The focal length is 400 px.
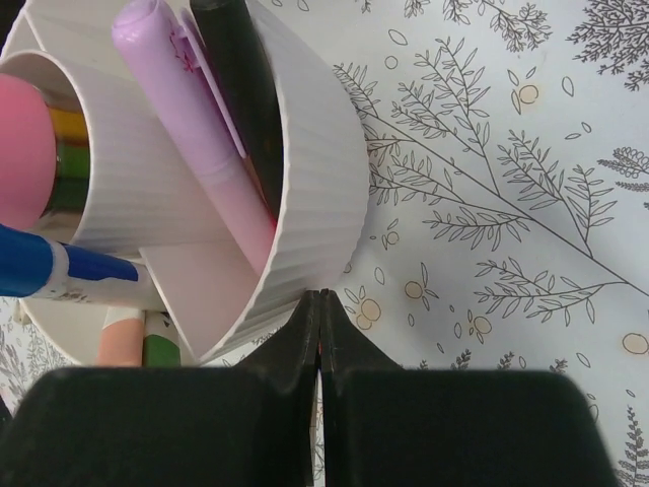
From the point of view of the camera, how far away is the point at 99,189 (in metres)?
0.118

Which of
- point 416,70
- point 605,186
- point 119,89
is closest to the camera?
point 119,89

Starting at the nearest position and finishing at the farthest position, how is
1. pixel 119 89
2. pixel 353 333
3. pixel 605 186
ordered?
1. pixel 353 333
2. pixel 119 89
3. pixel 605 186

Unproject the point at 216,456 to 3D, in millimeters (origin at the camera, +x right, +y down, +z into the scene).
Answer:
(-8, 16, 30)

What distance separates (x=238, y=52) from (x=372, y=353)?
0.079 metres

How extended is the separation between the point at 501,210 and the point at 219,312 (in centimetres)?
12.5

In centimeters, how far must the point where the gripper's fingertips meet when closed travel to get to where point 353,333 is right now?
5.0

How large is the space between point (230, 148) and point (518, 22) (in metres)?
0.132

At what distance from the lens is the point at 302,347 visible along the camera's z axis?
3.54 inches

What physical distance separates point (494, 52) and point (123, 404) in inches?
7.37

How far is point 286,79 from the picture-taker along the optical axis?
0.113m

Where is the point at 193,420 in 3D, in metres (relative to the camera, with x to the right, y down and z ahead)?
(-0.010, 0.014, 0.031)

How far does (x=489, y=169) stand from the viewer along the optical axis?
6.74 inches

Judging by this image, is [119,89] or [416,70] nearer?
[119,89]

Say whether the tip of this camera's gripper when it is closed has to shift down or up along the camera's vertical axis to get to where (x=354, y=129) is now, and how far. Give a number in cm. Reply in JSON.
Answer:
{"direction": "up", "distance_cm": 6.5}

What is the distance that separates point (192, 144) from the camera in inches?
4.52

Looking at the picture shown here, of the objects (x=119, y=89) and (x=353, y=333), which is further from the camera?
(x=119, y=89)

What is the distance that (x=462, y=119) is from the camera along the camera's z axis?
0.174m

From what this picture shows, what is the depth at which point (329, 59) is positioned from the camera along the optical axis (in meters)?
0.199

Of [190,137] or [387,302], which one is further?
[387,302]

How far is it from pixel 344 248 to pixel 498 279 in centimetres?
7.1

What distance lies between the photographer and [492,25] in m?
0.166

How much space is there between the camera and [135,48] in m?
0.097

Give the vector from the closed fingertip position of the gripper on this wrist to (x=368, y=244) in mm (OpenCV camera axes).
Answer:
(23, -21, 48)

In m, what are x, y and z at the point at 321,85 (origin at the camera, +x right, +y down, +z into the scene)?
(-0.001, -0.056, 0.136)

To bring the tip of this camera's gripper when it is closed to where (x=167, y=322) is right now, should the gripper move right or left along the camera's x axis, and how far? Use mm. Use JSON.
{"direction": "left", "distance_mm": 58}

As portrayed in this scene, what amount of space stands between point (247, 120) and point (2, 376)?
0.391m
